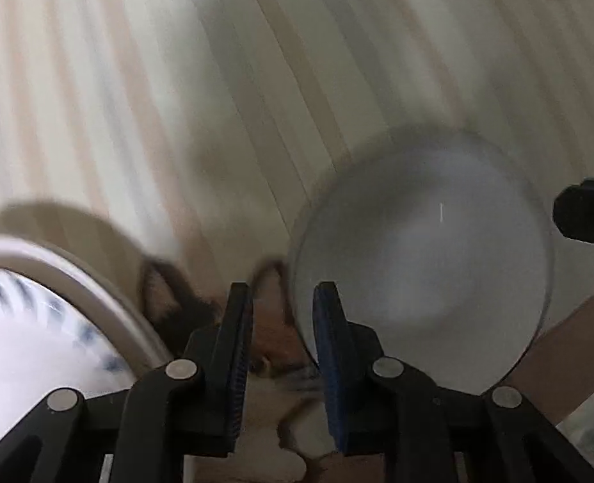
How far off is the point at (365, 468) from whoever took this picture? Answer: 23.6 centimetres
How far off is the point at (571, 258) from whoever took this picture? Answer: 23.6 centimetres
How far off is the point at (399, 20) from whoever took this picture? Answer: 21.9 centimetres
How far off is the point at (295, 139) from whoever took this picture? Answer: 21.9 centimetres
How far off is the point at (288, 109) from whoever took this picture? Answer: 21.8 centimetres
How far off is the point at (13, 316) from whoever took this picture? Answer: 19.1 centimetres
